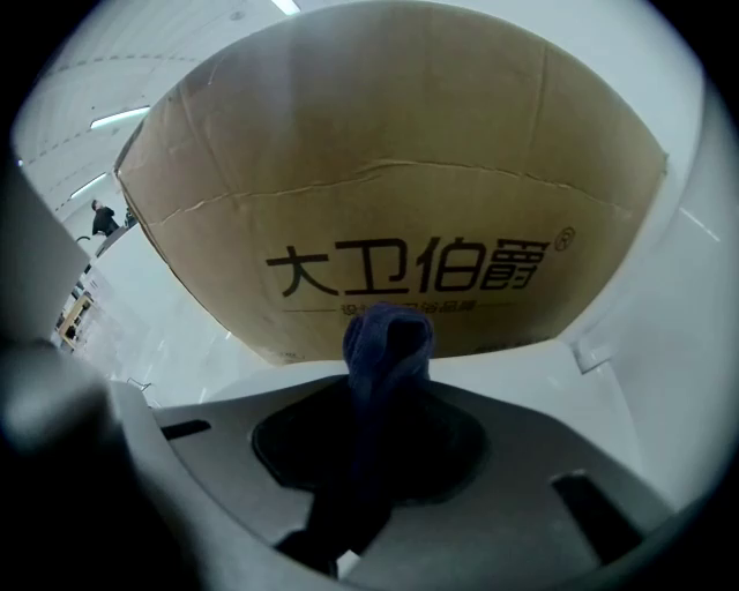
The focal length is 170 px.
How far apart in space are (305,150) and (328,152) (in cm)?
1.9

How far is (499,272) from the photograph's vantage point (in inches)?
7.61

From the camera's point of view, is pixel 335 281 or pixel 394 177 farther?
pixel 335 281

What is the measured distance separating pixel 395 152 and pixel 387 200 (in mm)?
40

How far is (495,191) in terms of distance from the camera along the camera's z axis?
0.127 metres

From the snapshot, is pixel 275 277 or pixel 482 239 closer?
pixel 482 239

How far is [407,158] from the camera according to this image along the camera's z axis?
117 millimetres

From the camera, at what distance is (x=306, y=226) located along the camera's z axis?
0.531 feet

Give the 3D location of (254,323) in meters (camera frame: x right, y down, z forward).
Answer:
(-0.228, 0.058, 0.293)

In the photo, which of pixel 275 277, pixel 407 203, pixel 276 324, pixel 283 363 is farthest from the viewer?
pixel 283 363

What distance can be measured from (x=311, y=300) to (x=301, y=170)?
0.165 meters

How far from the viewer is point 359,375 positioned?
8.9 cm

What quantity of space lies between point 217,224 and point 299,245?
10.6 centimetres

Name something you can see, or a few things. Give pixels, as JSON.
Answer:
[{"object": "dark blue cloth", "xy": [387, 339]}]

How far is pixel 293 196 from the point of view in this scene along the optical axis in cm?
14.0

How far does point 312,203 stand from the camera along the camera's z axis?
14.5cm

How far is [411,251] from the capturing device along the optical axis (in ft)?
0.589

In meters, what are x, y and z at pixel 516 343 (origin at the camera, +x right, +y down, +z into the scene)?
(0.316, 0.111, 0.317)
